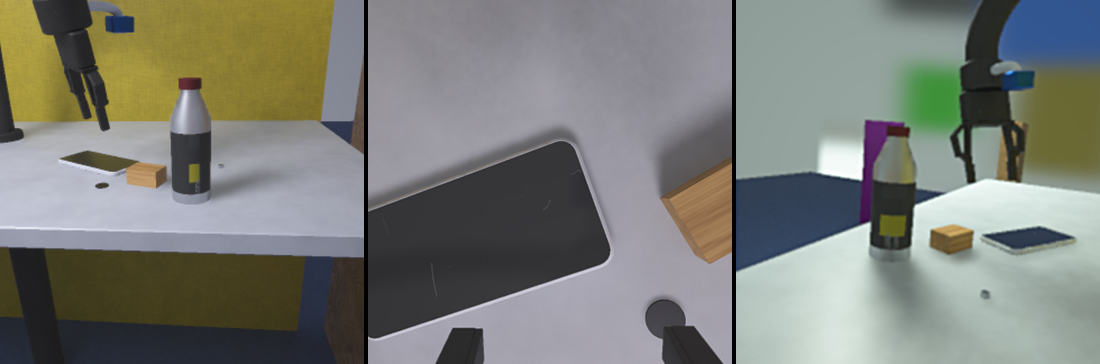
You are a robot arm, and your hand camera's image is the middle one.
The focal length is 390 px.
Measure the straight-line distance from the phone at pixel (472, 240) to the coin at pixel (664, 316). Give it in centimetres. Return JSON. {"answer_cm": 11.6}
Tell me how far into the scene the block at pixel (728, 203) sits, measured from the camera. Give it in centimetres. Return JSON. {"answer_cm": 19.2}
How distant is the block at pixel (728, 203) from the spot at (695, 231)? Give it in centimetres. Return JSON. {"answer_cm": 2.1}
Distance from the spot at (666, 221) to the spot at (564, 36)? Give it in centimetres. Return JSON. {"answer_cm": 12.2}
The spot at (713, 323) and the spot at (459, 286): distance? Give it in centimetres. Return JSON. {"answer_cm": 14.4}
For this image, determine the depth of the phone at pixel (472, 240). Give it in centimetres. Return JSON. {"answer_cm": 22.2}
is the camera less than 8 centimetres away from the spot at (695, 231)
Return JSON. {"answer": false}
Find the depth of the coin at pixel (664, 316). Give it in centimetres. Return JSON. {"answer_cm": 21.8}
